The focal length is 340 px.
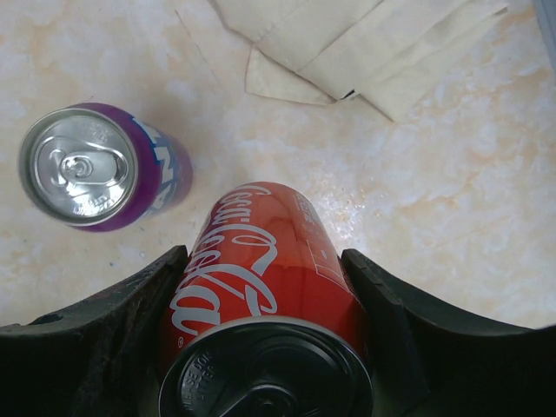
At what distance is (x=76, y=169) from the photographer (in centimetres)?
15.5

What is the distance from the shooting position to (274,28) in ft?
0.773

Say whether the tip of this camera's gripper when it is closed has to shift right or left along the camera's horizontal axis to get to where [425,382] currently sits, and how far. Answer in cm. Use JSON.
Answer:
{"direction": "right", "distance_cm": 3.5}

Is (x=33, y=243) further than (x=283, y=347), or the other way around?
(x=33, y=243)

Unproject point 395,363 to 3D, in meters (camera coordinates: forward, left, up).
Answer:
(0.088, -0.031, -0.040)

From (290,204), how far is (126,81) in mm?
192

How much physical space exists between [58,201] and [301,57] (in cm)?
18.0

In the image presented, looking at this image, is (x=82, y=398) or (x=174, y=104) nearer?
(x=82, y=398)

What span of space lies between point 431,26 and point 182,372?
0.260m

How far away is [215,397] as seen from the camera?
83 millimetres

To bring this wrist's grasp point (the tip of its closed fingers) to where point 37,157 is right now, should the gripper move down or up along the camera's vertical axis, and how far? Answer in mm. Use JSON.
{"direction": "up", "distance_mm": 45}

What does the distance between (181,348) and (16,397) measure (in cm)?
3.4

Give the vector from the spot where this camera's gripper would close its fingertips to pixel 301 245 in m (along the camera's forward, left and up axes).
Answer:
(-0.039, -0.011, 0.009)

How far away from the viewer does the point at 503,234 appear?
29.2 cm

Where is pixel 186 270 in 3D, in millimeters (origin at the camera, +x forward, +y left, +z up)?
(112, 30, -20)

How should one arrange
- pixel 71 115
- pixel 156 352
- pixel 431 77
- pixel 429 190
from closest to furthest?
pixel 156 352, pixel 71 115, pixel 431 77, pixel 429 190

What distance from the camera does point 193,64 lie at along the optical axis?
26.4cm

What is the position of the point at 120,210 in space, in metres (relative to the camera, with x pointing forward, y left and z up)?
(0.160, 0.075, 0.000)

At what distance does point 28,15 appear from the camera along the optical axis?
253 millimetres

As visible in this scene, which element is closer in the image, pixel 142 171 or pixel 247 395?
pixel 247 395

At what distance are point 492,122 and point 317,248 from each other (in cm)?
25.3

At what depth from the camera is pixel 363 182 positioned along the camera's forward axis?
28.0 centimetres

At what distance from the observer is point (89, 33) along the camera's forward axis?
0.257m

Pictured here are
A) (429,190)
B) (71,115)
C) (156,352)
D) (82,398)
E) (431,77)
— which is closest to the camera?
(82,398)

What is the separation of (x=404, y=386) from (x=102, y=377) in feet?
0.231

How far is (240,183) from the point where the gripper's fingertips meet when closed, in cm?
13.5

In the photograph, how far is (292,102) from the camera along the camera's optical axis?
0.271m
